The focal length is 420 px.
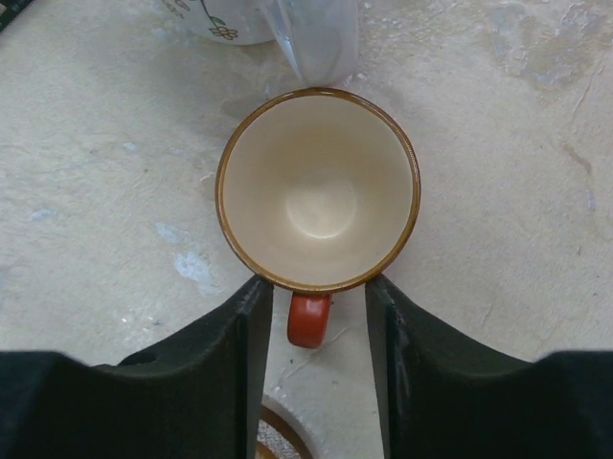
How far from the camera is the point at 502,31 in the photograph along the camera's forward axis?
18.0 cm

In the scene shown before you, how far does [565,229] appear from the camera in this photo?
177mm

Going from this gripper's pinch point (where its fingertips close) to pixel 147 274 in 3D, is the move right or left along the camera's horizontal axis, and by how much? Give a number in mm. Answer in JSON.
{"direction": "left", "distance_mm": 76}

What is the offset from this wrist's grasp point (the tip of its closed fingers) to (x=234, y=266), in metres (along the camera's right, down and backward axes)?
(-0.036, -0.001, -0.038)

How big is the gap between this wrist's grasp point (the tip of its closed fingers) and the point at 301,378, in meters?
0.06

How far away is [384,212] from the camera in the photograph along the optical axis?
13.5 cm

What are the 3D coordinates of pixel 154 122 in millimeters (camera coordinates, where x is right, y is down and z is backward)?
(-68, -48, -191)

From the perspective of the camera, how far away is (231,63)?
0.19m

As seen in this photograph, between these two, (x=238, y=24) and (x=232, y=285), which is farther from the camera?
(x=232, y=285)

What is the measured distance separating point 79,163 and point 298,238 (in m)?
0.12

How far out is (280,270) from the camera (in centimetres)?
13.1

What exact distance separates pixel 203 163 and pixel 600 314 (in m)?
0.19

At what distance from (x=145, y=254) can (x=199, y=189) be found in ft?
0.13

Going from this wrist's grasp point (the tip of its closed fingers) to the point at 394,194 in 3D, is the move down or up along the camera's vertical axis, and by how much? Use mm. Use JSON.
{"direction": "up", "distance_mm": 29}

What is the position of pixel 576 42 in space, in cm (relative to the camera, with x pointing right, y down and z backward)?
(11.9, -8.2, -17.8)

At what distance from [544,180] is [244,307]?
0.15 meters

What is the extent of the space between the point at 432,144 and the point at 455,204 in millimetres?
28

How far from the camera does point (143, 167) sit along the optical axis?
0.626 feet

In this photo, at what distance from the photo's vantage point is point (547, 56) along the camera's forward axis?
0.18m

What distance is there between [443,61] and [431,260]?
88 millimetres

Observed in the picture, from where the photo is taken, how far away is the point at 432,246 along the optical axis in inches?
7.13

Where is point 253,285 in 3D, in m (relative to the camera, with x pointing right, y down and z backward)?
(-0.016, 0.017, -0.128)

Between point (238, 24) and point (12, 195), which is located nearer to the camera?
point (238, 24)

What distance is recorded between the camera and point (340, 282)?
0.13 metres
